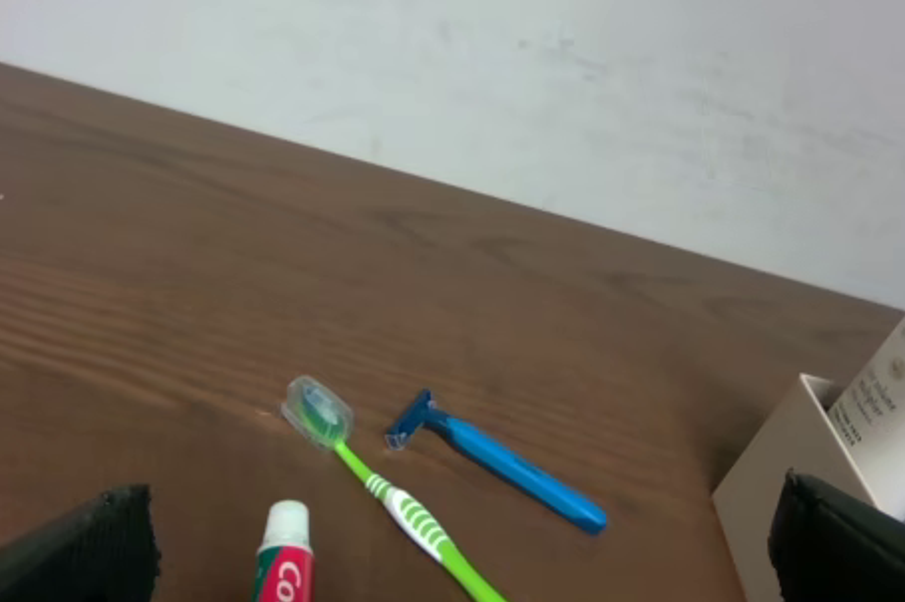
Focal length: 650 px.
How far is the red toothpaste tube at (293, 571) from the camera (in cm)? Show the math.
Actual span ≈ 1.9 cm
Edge pixels: (258, 570), (312, 572)
Span in the image = sqrt((312 - 258)^2 + (572 - 570)^2) = 54 px
Depth = focal length * actual span / span in the image = 650 * 1.9 / 54 = 22.9 cm
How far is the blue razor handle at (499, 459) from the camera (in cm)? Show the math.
Actual span ≈ 10.2 cm
Edge pixels: (428, 415), (603, 525)
Span in the image = sqrt((603 - 428)^2 + (525 - 415)^2) = 207 px
Depth = focal length * actual span / span in the image = 650 * 10.2 / 207 = 32.0 cm
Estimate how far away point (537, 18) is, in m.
0.538
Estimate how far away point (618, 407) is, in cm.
40.6
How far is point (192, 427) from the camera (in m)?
0.305
